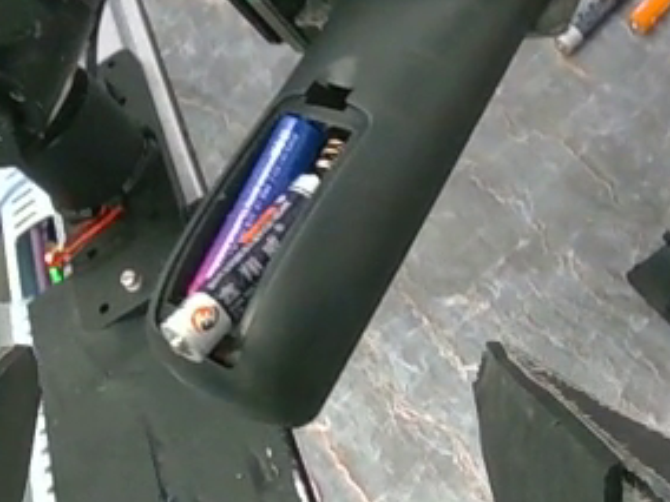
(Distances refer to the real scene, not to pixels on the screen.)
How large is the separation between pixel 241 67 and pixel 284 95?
1.105 ft

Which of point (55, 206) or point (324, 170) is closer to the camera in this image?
point (324, 170)

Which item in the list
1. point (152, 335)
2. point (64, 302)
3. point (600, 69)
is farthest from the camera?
point (64, 302)

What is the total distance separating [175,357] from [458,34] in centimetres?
8.4

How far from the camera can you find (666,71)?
396 millimetres

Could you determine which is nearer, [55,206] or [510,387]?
[510,387]

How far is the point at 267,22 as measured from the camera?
0.819 feet

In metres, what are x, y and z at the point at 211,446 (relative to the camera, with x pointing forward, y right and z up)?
(0.395, -0.054, -0.084)

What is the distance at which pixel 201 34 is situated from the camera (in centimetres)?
55.9

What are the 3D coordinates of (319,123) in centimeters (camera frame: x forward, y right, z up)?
(18.6, -0.3, 2.6)

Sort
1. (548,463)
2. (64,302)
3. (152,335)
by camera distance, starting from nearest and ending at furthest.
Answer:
1. (548,463)
2. (152,335)
3. (64,302)

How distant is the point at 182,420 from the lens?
407 millimetres

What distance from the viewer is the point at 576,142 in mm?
397

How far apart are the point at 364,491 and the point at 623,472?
0.889 ft

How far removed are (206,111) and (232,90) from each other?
19mm

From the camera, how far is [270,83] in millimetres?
505

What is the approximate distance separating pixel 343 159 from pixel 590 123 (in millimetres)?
248

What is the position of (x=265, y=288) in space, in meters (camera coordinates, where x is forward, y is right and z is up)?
(0.171, -0.013, -0.007)

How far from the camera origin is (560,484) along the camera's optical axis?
0.365 ft

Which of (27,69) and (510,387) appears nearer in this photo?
(510,387)

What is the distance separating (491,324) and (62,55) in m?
0.209

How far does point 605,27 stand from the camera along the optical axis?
1.388 feet

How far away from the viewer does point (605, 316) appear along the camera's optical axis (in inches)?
13.81
